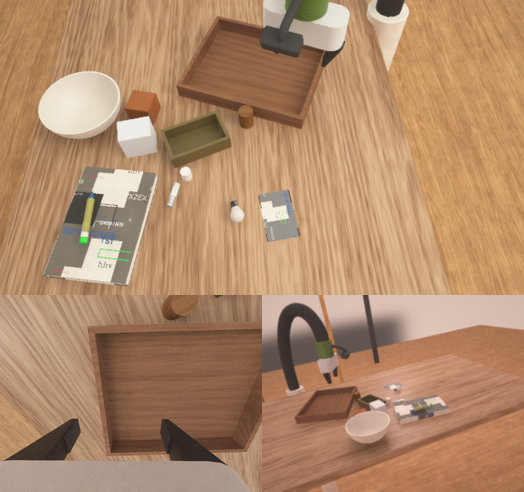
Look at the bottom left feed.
* **the tray at (178, 384) depth from viewpoint:** 0.20 meters.
* **the cylinder at (178, 305) camera depth:** 0.13 meters.
* **Distance (the spot at (159, 308), the tray at (178, 384)):** 0.11 meters.
* **front-most of the spot at (18, 440), the spot at (159, 308):** The spot at (159, 308).
* **estimated 3D distance, the spot at (119, 457) to the cylinder at (178, 305):** 0.28 meters.
